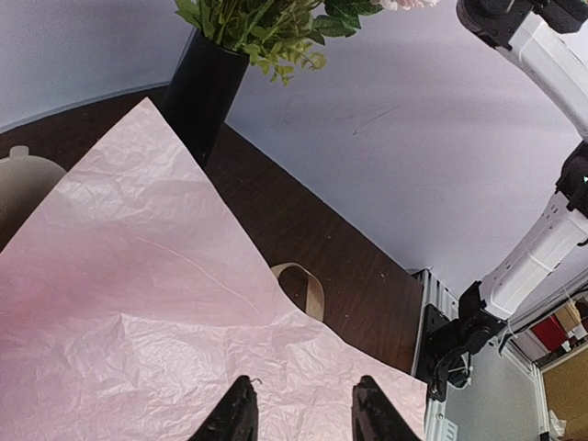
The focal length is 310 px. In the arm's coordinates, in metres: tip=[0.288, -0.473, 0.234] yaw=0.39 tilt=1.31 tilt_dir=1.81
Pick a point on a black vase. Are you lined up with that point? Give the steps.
Black vase: at (207, 80)
Going straight down, the gripper lands: below the picture
Error right in the picture ≈ -0.108 m
Error up in the picture ≈ 0.305 m
Picture right, in the arm's axes = (cos(yaw), sin(yaw)) = (cos(0.39), sin(0.39)) = (0.925, 0.380)
Picture up, in the arm's axes = (-sin(yaw), cos(yaw)) = (-0.380, 0.925)
Move = error right * picture right + error up * picture up = -0.108 * (0.925, 0.380) + 0.305 * (-0.380, 0.925) = (-0.216, 0.241) m
New position = tip + move = (0.288, -0.473) + (-0.216, 0.241) = (0.072, -0.232) m
Distance to move = sqrt((-0.216)^2 + 0.241^2) = 0.324 m
Lined up (within 0.02 m)? 0.324 >= 0.02, so no
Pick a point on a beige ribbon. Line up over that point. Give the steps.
Beige ribbon: at (315, 293)
Going straight down, the gripper lands: below the picture
Error right in the picture ≈ 0.137 m
Error up in the picture ≈ 0.228 m
Picture right, in the arm's axes = (cos(yaw), sin(yaw)) = (cos(0.39), sin(0.39)) = (0.925, 0.380)
Picture up, in the arm's axes = (-sin(yaw), cos(yaw)) = (-0.380, 0.925)
Move = error right * picture right + error up * picture up = 0.137 * (0.925, 0.380) + 0.228 * (-0.380, 0.925) = (0.040, 0.263) m
New position = tip + move = (0.288, -0.473) + (0.040, 0.263) = (0.328, -0.210) m
Distance to move = sqrt(0.040^2 + 0.263^2) = 0.266 m
Already lined up (within 0.02 m)? 0.266 >= 0.02, so no
